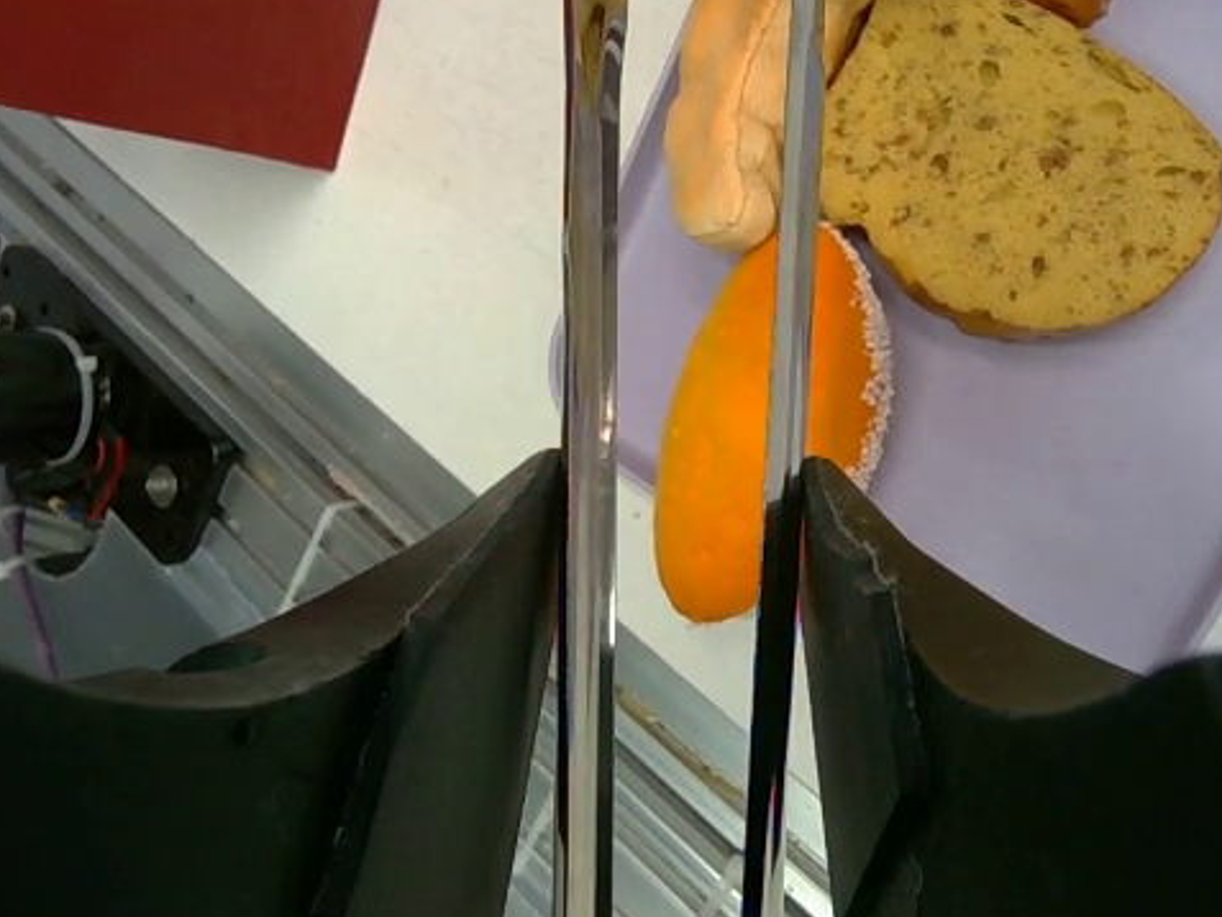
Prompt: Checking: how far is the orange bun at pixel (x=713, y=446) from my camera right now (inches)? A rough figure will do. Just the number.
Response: 11

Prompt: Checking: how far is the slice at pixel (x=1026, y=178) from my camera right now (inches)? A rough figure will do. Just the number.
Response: 11

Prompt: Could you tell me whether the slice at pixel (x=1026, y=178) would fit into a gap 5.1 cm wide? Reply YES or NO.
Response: NO

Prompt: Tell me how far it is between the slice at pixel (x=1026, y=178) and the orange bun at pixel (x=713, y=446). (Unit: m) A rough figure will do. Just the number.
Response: 0.11

